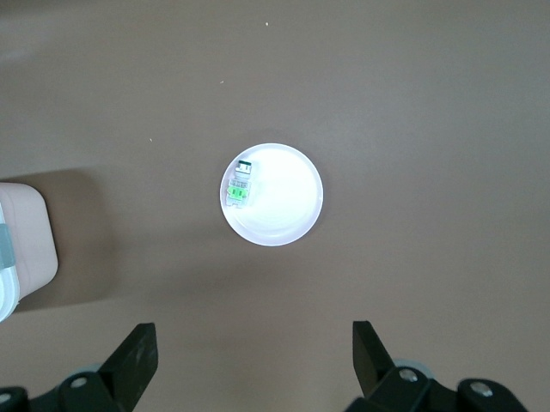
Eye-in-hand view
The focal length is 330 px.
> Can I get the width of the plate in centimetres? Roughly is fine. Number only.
18
